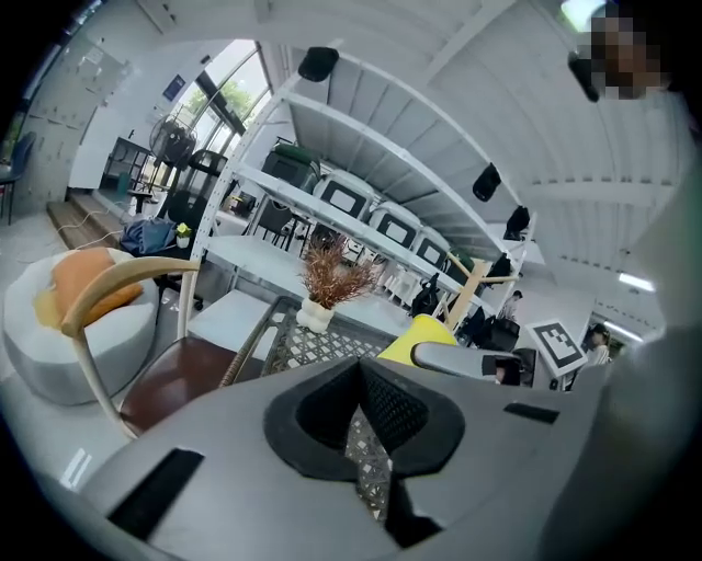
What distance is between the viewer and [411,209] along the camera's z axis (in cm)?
124.7

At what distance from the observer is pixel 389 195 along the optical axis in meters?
1.230

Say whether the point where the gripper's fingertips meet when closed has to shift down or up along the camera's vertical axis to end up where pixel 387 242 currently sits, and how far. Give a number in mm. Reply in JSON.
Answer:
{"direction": "up", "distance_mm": 218}

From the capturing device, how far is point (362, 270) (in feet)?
1.494

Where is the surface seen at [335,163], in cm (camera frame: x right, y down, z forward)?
(-14.3, -86.5, 110.2)

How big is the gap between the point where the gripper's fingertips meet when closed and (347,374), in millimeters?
22

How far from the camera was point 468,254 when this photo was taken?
147.7cm

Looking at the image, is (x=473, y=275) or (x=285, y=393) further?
(x=473, y=275)

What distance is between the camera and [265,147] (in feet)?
12.627

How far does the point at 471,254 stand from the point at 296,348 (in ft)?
5.722

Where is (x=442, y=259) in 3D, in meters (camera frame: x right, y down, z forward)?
(0.598, -0.127, 1.037)

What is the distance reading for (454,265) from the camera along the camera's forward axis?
103.0 cm

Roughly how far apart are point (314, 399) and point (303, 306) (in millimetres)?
383

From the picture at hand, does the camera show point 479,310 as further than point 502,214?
No

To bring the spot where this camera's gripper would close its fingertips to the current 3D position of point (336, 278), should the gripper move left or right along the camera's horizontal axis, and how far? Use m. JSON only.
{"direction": "left", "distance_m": 0.052}

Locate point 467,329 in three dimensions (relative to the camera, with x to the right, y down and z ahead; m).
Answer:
(0.761, 0.345, 0.956)

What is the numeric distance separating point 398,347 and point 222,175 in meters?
0.876

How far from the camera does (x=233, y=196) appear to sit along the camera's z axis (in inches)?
154.78

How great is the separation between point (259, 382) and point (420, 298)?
837 mm

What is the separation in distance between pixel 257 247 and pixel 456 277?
1.336m

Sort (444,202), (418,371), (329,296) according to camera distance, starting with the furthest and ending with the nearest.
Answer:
(444,202), (329,296), (418,371)

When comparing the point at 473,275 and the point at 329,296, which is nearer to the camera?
the point at 473,275

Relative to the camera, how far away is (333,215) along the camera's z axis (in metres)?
0.675

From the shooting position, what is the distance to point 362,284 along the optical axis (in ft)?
1.522

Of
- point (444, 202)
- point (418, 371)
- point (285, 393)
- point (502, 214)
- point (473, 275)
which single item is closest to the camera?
point (285, 393)

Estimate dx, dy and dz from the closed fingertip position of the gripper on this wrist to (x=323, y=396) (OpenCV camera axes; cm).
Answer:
(-2.3, 0.5, -4.0)

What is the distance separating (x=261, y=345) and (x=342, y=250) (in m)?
0.285
